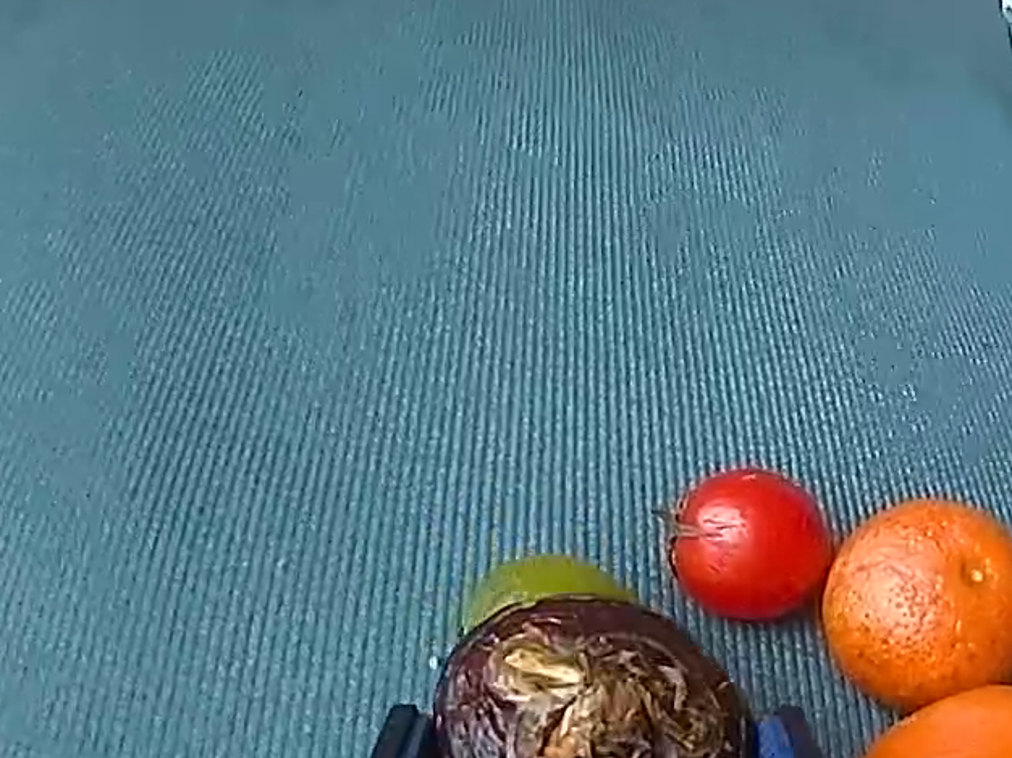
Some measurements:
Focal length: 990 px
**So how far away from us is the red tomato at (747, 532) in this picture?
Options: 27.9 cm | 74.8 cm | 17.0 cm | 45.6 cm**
17.0 cm

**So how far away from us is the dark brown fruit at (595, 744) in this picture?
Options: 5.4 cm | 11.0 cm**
11.0 cm

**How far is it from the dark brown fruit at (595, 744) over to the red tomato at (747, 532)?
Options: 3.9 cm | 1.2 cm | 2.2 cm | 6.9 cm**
6.9 cm

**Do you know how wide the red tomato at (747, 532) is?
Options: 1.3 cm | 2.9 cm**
2.9 cm

